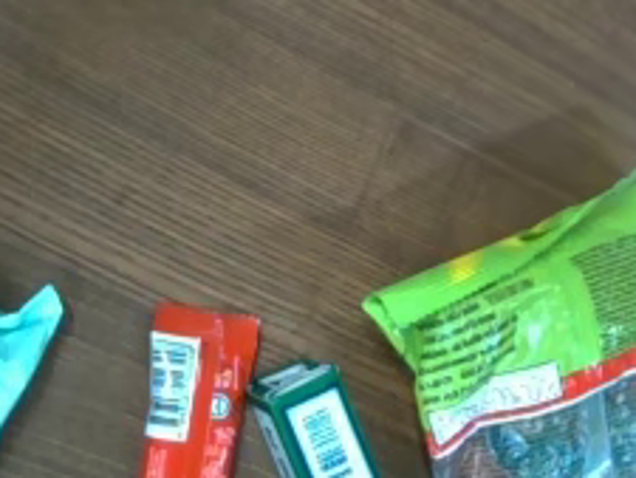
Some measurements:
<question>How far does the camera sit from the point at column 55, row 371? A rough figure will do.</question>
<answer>29 centimetres</answer>
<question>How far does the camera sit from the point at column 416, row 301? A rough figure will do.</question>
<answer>30 centimetres</answer>
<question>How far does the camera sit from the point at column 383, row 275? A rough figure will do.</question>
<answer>33 centimetres</answer>
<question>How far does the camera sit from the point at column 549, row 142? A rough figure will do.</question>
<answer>36 centimetres</answer>
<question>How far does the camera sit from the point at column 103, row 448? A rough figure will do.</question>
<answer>29 centimetres</answer>
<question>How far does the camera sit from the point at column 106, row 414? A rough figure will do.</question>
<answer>29 centimetres</answer>
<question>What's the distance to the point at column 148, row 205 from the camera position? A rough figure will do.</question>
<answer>30 centimetres</answer>
